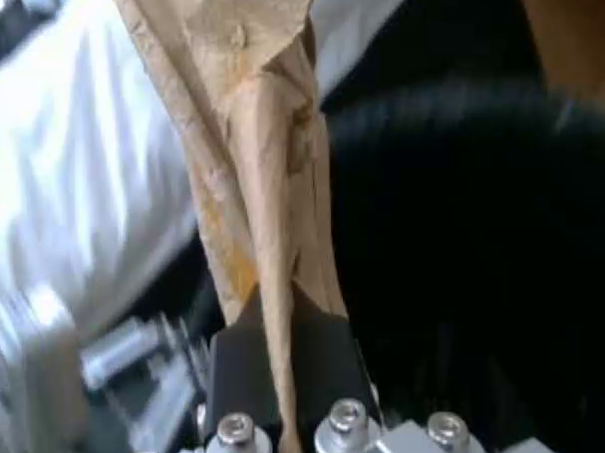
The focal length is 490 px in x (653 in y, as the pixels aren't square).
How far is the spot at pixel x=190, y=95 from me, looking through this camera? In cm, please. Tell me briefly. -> About 13.6cm from the camera.
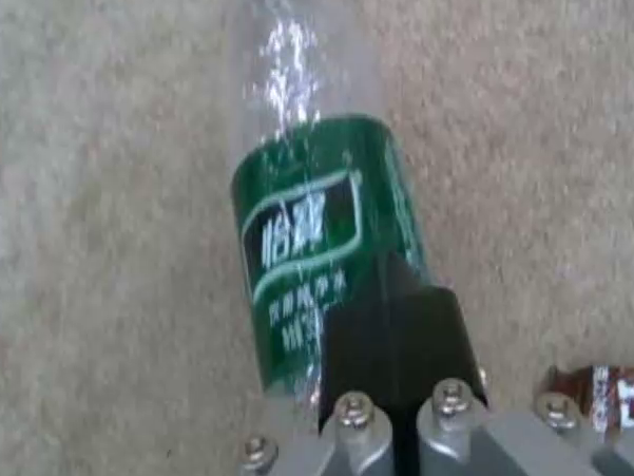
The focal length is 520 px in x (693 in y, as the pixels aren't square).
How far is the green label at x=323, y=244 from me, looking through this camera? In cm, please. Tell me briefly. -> About 14.7cm from the camera.
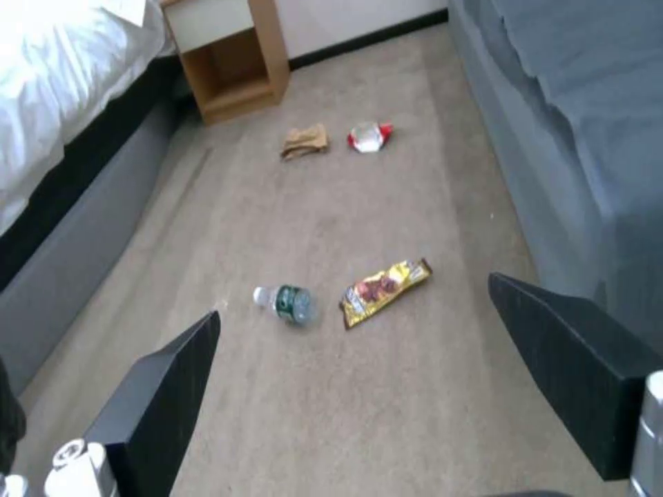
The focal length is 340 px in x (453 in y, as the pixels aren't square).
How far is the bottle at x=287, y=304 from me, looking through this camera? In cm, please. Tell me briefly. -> About 72.1cm from the camera.
